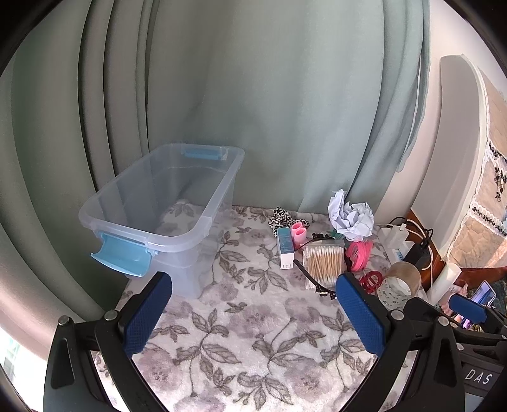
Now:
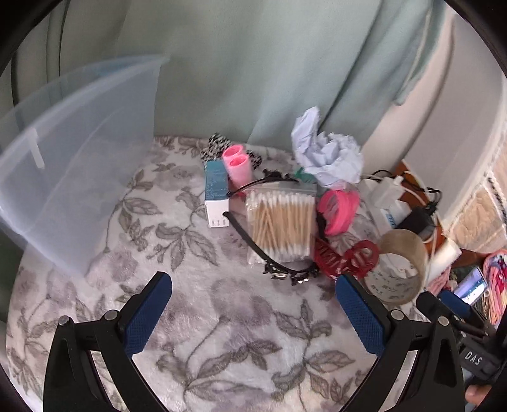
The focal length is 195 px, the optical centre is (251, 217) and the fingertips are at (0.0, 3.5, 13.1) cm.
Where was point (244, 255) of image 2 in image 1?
[303, 284]
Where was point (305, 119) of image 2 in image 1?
[336, 198]
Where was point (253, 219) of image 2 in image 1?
[308, 263]
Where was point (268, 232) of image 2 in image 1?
[316, 270]
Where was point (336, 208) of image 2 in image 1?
[357, 253]
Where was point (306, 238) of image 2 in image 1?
[338, 273]
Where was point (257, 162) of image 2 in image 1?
[307, 226]
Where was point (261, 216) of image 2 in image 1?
[312, 261]
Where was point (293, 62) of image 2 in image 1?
[326, 156]
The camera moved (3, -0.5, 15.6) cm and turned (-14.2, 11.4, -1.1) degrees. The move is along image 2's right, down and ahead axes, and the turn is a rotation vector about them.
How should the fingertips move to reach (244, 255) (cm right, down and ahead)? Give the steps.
In image 1: (303, 284)
Lens distortion: too large to triangulate
Estimated depth ≈ 21.4 cm
Right of the camera = (x - centre x) · depth / focal length = (244 - 251) · 21.4 / 195 = -0.8 cm
Down from the camera = (y - centre y) · depth / focal length = (255 - 217) · 21.4 / 195 = 4.2 cm
Offset = (right, down, depth) - fingertips = (-0.8, 4.2, 21.4) - (0.0, 3.5, 13.1) = (-0.8, 0.7, 8.3) cm
Between the fingers? no
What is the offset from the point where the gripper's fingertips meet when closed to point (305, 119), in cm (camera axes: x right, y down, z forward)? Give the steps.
In image 1: (336, 198)
Lens distortion: too large to triangulate
Estimated depth ≈ 21.5 cm
Right of the camera ≈ 6.8 cm
Down from the camera ≈ -12.2 cm
Offset = (right, down, depth) - fingertips = (6.8, -12.2, 21.5) - (0.0, 3.5, 13.1) = (6.8, -15.7, 8.4) cm
Between the fingers? no
